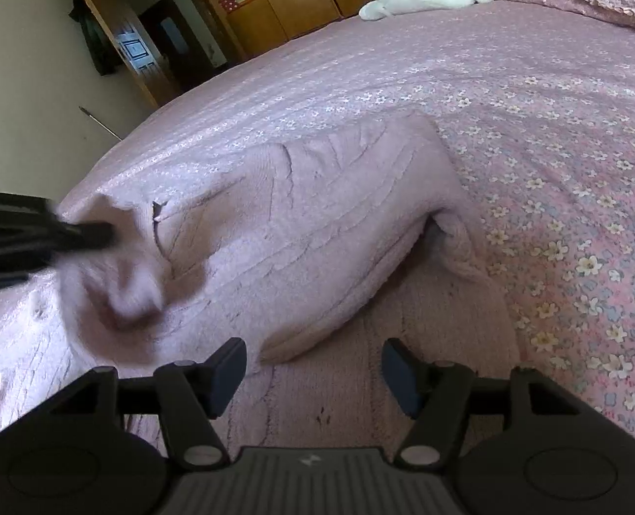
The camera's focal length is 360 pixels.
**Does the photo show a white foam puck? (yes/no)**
no

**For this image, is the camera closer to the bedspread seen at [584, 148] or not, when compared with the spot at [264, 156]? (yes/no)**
yes

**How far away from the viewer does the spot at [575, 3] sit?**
0.390m

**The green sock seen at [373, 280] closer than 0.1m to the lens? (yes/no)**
green sock not found

